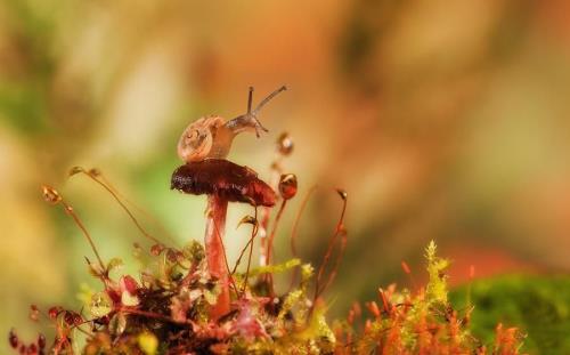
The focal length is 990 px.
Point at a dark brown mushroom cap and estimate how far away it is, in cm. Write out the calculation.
Pixel: (222, 182)
Edge pixels: (173, 172), (274, 192)
Apparent size = sqrt((274 - 173)**2 + (192 - 172)**2) = 103 px
Physical size ~ 1.2 cm
Distance from the camera = focal length * physical size / apparent size = 990 * 1.2 / 103 = 11.5 cm
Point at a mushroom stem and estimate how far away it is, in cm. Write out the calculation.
Pixel: (217, 251)
Edge pixels: (214, 194), (220, 315)
Apparent size = sqrt((220 - 214)**2 + (315 - 194)**2) = 121 px
Physical size ~ 1.5 cm
Distance from the camera = focal length * physical size / apparent size = 990 * 1.5 / 121 = 12.3 cm
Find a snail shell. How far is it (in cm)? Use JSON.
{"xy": [205, 139], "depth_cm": 11.6}
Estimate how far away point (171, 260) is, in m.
0.120
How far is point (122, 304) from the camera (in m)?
0.113
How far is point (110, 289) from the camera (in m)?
0.115
